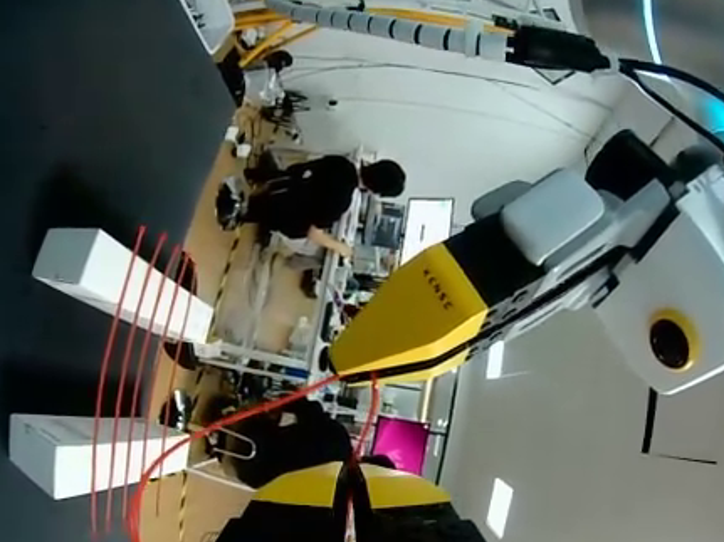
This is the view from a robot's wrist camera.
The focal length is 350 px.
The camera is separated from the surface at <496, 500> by 309.2 cm.
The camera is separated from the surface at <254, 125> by 228.4 cm.
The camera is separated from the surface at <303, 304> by 420.8 cm.
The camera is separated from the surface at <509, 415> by 356.5 cm.
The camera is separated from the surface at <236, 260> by 238.7 cm.
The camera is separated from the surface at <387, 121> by 290.4 cm.
